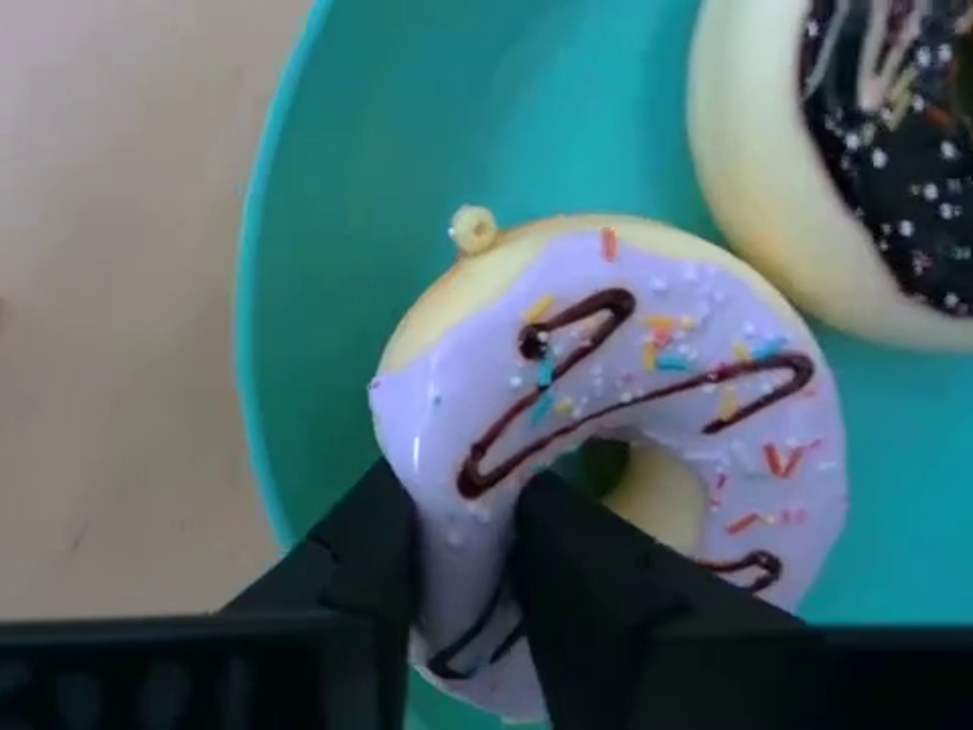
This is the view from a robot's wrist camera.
* **gripper translation to the lilac-iced sprinkled donut at 645,386:** 22 millimetres right, 24 millimetres up and 14 millimetres back.
* **the chocolate-iced donut at 890,165 left or right of hand:** Right.
* **depth at the chocolate-iced donut at 890,165:** 94 millimetres.
